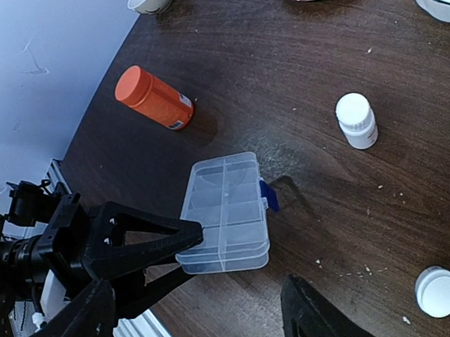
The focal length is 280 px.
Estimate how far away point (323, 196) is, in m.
0.249
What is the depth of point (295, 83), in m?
0.312
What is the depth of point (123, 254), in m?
0.162
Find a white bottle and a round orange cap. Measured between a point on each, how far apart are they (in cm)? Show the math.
White bottle: at (356, 118), depth ≈ 19.6 cm
Round orange cap: at (133, 87), depth ≈ 33.5 cm
Gap across the image ≈ 20.9 cm
Depth gap = 33.5 − 19.6 = 13.9 cm
Total distance = √(gap across the image² + depth gap²) = √(20.9² + 13.9²) = 25.1 cm
